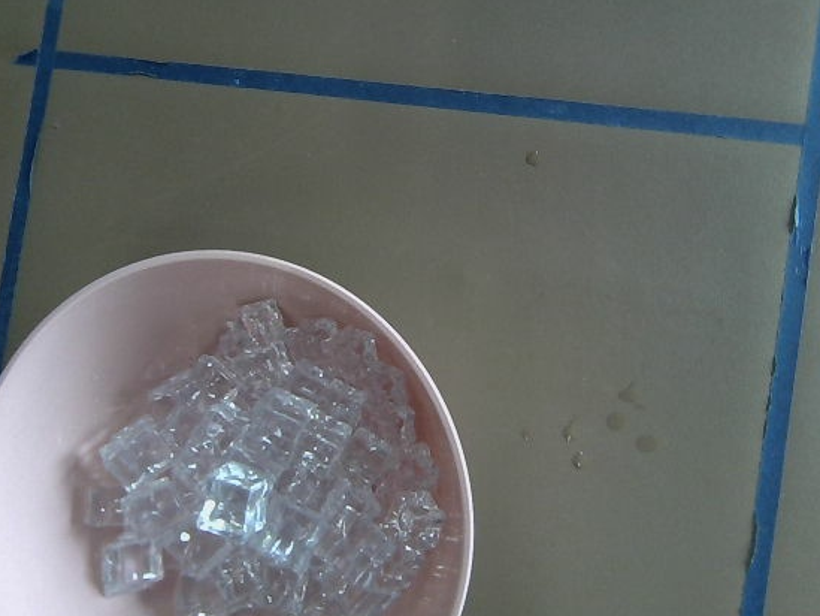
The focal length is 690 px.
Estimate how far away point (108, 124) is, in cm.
37.7
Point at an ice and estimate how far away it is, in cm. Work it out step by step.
Pixel: (132, 568)
Edge pixels: (102, 565), (162, 565)
Apparent size = 162 - 102 = 60 px
Real size ≈ 2.8 cm
Depth = focal length × real size / apparent size = 690 × 2.8 / 60 = 32.2 cm
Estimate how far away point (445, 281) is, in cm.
34.9
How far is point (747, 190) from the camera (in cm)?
33.1
